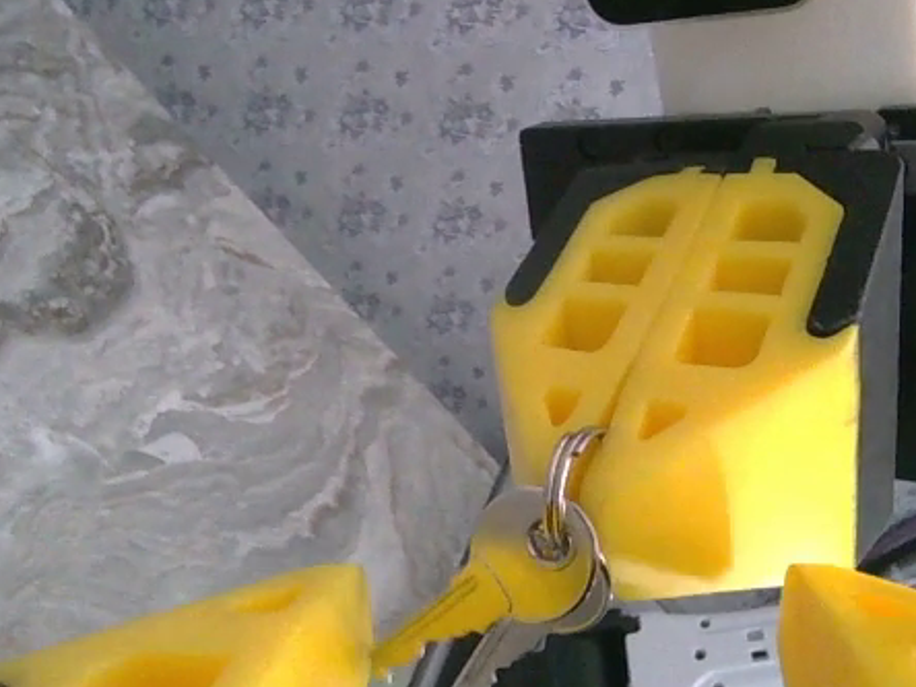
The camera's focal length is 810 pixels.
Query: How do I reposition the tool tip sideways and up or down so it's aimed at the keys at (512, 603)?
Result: left 0.7 cm, up 0.1 cm
